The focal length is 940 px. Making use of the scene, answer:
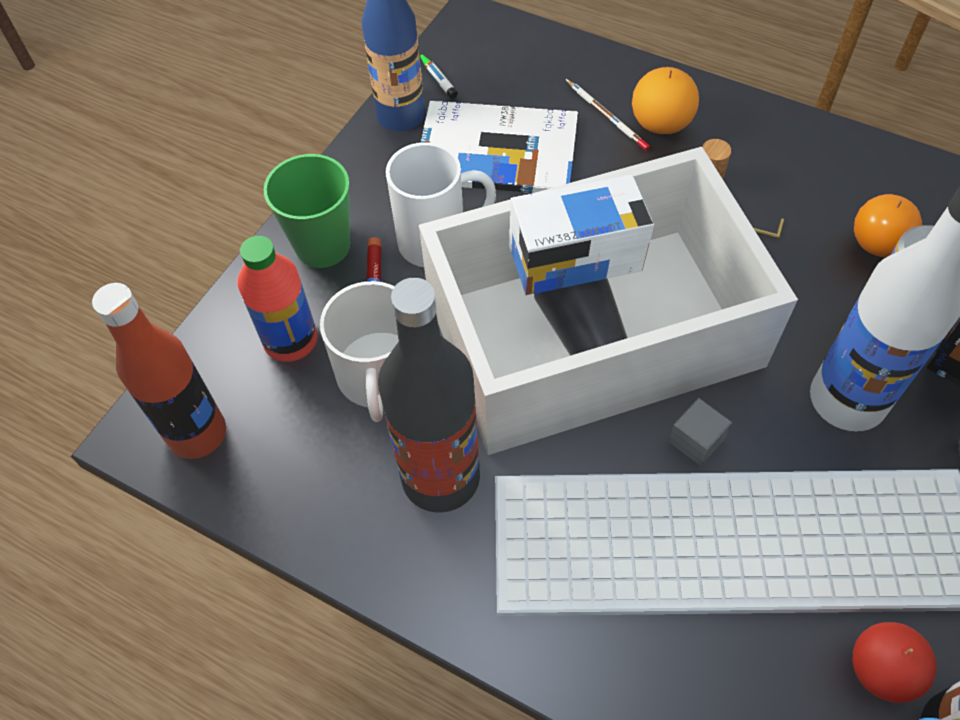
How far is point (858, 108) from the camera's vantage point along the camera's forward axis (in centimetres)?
200.2

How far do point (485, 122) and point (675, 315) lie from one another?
13.43 inches

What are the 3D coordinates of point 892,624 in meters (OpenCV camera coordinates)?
(0.339, 0.218, 0.769)

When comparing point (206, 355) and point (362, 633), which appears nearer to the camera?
point (206, 355)

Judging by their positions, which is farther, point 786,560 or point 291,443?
point 291,443

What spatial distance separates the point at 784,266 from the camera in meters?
1.017

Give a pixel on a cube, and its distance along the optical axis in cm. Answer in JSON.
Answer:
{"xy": [699, 431], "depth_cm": 87.3}

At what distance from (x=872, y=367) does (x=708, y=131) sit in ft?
1.374

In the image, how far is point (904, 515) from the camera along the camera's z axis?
33.53 inches

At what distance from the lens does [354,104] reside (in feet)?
6.720

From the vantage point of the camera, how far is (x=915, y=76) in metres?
2.047

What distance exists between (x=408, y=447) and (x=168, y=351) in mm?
222

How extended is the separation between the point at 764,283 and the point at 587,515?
0.273 meters

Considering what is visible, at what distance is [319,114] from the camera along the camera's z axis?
2035 millimetres

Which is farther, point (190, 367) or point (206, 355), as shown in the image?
point (206, 355)

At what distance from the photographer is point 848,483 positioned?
2.842 ft

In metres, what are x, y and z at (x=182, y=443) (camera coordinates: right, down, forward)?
(-0.282, 0.079, 0.887)

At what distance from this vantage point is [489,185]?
3.220 feet
